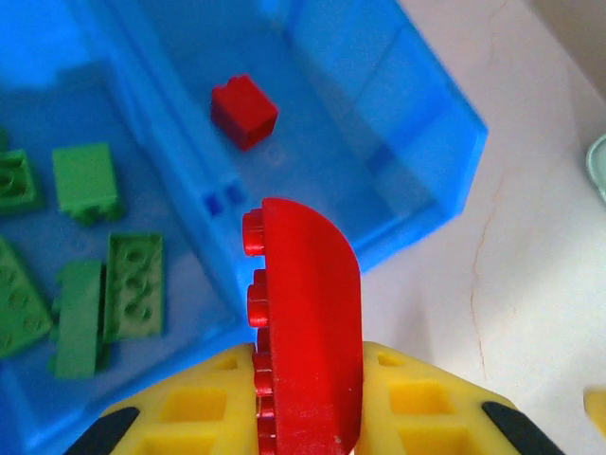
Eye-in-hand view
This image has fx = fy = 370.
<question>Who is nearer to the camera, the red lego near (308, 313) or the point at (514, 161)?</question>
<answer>It's the red lego near (308, 313).</answer>
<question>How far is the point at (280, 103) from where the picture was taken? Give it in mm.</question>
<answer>It's roughly 307 millimeters from the lens.</answer>
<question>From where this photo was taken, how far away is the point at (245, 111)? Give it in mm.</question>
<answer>The depth is 265 millimeters.</answer>
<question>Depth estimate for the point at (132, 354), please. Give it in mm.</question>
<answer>Estimated at 233 millimeters.</answer>
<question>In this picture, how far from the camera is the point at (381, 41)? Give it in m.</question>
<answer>Looks like 0.237 meters.</answer>
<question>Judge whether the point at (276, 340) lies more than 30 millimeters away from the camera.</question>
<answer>yes</answer>
